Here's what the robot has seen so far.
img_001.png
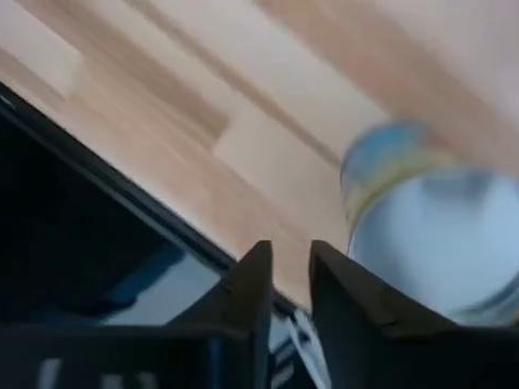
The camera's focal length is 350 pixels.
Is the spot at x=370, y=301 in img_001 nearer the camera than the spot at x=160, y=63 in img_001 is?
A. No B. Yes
B.
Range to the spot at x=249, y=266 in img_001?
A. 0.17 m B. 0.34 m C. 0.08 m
C.
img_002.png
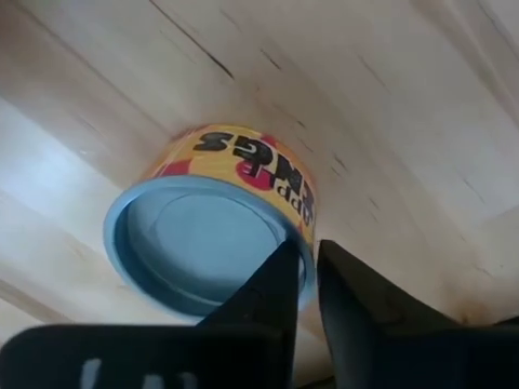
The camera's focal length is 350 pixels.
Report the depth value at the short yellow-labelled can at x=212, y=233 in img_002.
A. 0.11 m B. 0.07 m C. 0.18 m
A.
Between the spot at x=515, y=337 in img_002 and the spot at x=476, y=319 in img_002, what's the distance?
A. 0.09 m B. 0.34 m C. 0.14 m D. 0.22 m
C.
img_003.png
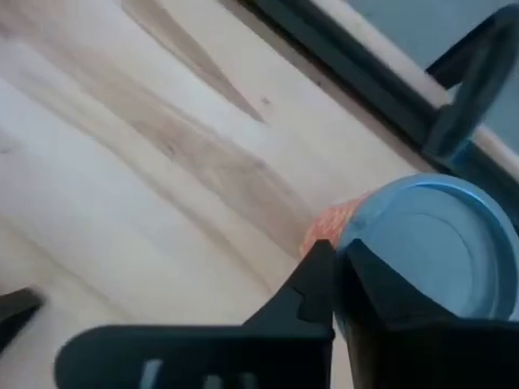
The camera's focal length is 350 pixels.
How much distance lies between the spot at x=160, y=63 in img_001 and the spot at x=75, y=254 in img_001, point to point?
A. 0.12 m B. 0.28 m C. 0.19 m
C.
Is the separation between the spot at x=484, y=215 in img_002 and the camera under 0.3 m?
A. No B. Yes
B.
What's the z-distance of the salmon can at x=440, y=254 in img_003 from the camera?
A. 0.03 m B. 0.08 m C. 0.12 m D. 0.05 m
C.
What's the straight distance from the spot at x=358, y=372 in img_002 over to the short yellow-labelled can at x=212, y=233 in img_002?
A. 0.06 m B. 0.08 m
A.
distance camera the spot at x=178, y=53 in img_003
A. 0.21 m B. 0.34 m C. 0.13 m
A.
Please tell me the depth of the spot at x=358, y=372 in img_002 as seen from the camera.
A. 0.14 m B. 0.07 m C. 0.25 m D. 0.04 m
B.
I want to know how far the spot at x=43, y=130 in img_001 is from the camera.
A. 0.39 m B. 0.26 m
B.
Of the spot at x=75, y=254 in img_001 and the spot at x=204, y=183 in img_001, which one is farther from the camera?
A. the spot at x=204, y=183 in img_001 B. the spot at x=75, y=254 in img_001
B.
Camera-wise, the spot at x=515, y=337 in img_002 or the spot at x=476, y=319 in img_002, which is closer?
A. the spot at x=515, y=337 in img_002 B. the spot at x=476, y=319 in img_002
A.
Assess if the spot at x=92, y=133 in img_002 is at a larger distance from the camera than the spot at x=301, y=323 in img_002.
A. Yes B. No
B.
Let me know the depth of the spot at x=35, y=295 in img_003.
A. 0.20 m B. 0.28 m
A.
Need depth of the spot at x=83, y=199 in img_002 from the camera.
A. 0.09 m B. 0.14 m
B.
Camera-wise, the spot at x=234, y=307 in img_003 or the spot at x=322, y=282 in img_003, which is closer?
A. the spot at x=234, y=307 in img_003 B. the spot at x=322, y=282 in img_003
B.
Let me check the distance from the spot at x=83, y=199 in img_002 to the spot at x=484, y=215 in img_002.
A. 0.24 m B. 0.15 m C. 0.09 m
B.
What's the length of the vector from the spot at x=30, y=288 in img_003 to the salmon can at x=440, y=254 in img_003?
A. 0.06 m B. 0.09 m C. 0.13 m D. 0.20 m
D.
